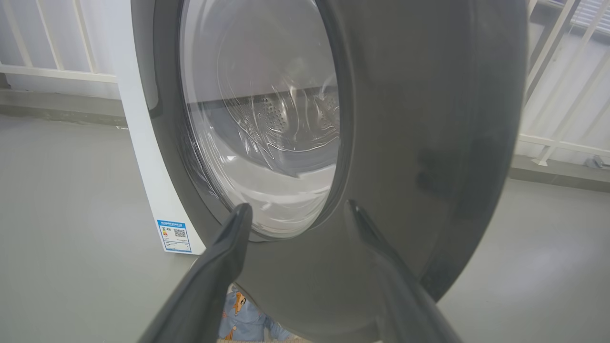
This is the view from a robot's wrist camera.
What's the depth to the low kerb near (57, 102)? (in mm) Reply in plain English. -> Relative to the camera, the low kerb near (57, 102) sits at a depth of 1172 mm.
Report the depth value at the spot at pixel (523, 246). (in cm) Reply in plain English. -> In this image, the depth of the spot at pixel (523, 246) is roughly 80 cm.
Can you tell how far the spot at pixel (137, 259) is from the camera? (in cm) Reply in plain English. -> Along the camera's viewing axis, the spot at pixel (137, 259) is 59 cm out.
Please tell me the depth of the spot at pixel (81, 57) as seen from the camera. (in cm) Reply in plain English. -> The range from the camera to the spot at pixel (81, 57) is 105 cm.
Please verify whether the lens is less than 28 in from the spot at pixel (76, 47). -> No.
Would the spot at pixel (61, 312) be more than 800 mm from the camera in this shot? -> No.
